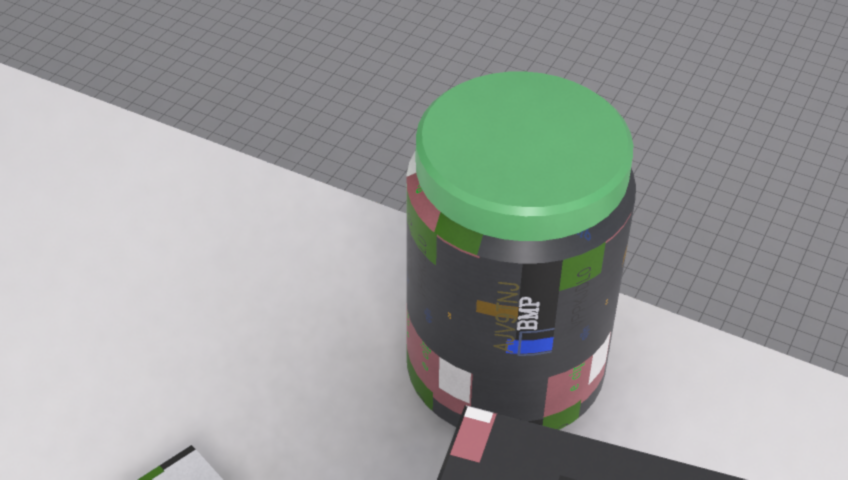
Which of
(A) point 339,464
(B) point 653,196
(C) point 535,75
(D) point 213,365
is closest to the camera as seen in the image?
(C) point 535,75

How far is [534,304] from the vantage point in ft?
1.418

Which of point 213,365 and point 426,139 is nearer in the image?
point 426,139

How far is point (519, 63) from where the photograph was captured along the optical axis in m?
1.690

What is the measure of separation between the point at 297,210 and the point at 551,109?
172mm

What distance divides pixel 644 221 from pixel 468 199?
110.4 cm

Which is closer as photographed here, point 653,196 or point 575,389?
point 575,389

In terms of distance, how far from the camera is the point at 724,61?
5.567 feet

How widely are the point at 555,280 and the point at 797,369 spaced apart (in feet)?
0.473

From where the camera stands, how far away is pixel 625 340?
1.730 feet

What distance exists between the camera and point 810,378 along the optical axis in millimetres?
515

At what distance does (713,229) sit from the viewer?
148.2 centimetres

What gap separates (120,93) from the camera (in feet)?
5.380

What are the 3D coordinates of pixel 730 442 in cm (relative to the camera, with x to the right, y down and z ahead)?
(11.5, 7.6, 49.3)

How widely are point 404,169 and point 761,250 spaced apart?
41.7 centimetres

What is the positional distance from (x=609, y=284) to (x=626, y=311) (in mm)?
94

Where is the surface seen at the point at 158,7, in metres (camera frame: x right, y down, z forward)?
(-0.356, -0.312, 1.767)

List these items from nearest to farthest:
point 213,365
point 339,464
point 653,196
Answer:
point 339,464 → point 213,365 → point 653,196

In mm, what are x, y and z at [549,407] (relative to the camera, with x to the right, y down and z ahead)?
(45, 60, 475)

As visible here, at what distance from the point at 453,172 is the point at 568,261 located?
47mm

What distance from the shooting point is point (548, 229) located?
41.2 centimetres

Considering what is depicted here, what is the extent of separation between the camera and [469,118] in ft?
1.433
